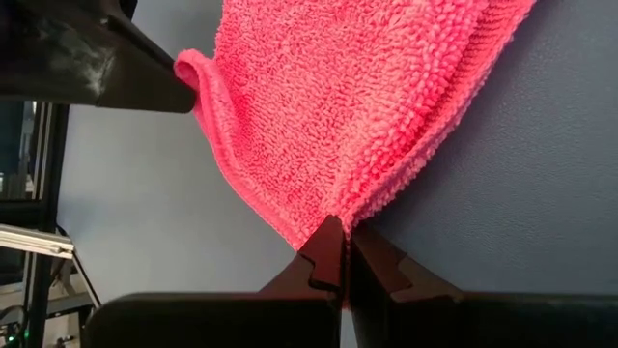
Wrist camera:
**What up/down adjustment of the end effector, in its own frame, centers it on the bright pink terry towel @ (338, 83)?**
up by 4.6 centimeters

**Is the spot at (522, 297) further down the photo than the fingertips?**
yes

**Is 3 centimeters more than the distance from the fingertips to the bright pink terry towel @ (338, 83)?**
no

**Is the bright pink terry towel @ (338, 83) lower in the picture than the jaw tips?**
no

